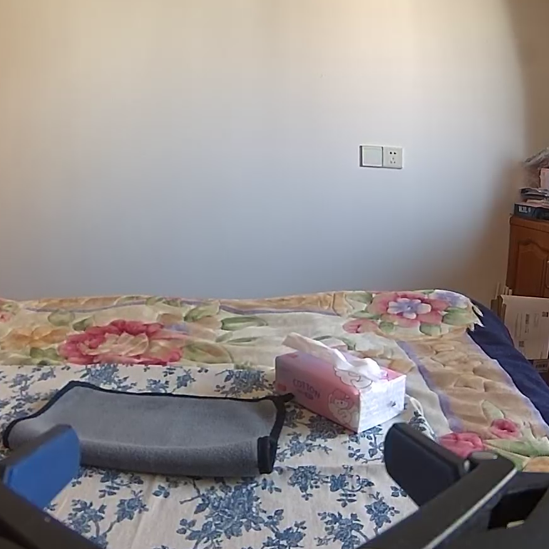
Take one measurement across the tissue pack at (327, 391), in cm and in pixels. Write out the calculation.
Physical size ≈ 17.2 cm
Opposite edges: (275, 381), (404, 406)
Apparent size = √((404 − 275)² + (406 − 381)²) = 131 px
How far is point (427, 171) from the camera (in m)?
1.651
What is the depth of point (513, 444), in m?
0.495
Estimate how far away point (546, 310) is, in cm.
134.7
